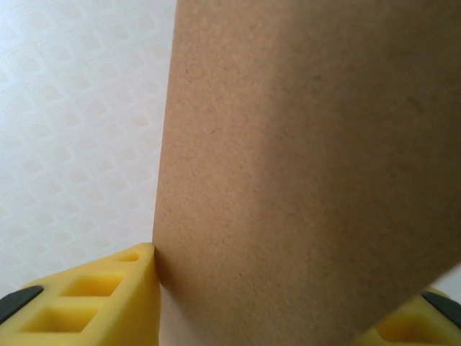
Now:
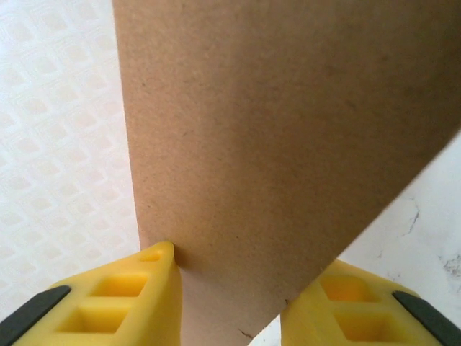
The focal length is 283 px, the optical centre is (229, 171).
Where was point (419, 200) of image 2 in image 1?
out of view
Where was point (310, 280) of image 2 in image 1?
on the gripper
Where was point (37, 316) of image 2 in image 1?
on the gripper
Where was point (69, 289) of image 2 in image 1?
on the gripper
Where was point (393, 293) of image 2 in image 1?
on the gripper
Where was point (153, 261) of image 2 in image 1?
on the gripper
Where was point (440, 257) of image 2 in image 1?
out of view
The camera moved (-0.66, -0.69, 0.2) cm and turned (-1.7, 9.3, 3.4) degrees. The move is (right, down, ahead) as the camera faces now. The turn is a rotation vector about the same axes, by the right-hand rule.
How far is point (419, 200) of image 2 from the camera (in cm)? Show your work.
In image 1: out of view, so can't triangulate
Depth ≈ 21.0 cm
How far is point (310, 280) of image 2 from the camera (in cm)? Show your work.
In image 1: it moves with the camera, so can't triangulate
Depth ≈ 6.2 cm
